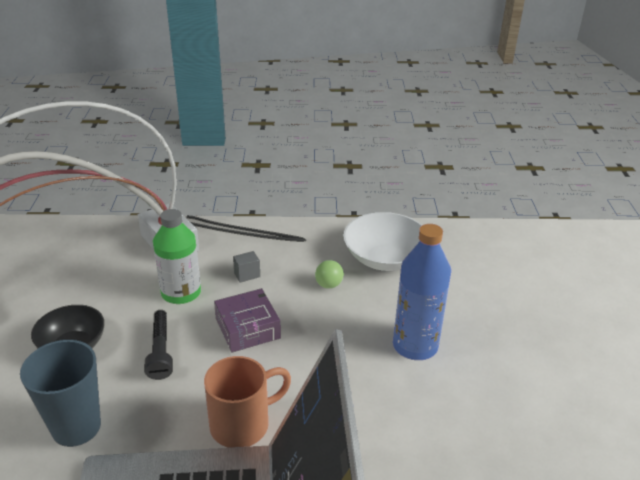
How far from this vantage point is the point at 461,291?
1.094 meters

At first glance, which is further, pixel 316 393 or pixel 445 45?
pixel 445 45

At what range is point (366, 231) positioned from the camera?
1.188 m

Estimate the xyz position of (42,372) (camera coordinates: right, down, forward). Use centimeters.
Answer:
(-33.5, 16.0, 83.4)

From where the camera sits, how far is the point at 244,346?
3.210 ft

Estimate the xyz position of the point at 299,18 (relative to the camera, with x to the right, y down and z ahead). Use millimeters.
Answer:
(-107, -1156, 3605)

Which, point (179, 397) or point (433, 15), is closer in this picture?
point (179, 397)

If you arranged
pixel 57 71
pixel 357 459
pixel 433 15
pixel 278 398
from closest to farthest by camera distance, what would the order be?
1. pixel 357 459
2. pixel 278 398
3. pixel 57 71
4. pixel 433 15

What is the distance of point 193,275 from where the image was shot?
1042 millimetres

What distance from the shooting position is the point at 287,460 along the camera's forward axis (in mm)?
758

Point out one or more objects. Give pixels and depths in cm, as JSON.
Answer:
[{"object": "ball", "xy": [329, 274], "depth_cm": 106.5}, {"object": "box", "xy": [247, 320], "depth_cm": 97.6}]

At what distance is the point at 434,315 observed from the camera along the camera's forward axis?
3.032ft

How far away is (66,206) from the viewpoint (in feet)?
8.301

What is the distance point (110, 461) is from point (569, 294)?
721 millimetres

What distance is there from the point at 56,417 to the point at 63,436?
1.61 inches

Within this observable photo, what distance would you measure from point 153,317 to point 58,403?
23.8 cm

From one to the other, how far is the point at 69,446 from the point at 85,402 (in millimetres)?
79

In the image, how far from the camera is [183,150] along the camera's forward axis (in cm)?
288.4
